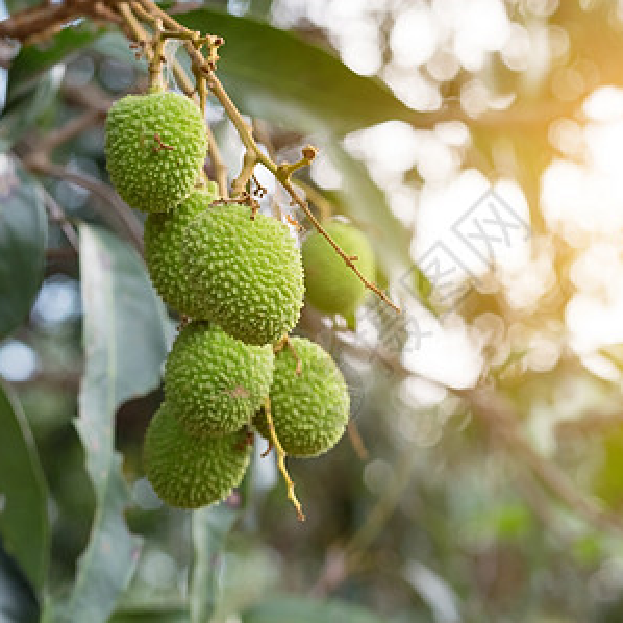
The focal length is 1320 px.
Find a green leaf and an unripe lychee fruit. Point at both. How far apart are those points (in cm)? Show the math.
Green leaf: pixel (294, 78), depth: about 40.9 cm
Unripe lychee fruit: pixel (244, 273), depth: about 30.9 cm
Difference across the image: about 6.4 cm
Depth difference = 40.9 - 30.9 = 10.0 cm
Total distance = sqrt(difference across the image^2 + depth difference^2) = sqrt(6.4^2 + 10.0^2) = 11.9 cm
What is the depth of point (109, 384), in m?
0.40
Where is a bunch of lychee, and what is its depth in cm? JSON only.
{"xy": [228, 309], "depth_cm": 31.0}
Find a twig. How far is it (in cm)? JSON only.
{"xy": [282, 459], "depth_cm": 33.1}
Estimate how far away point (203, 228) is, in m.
0.31
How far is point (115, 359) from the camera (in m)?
0.40
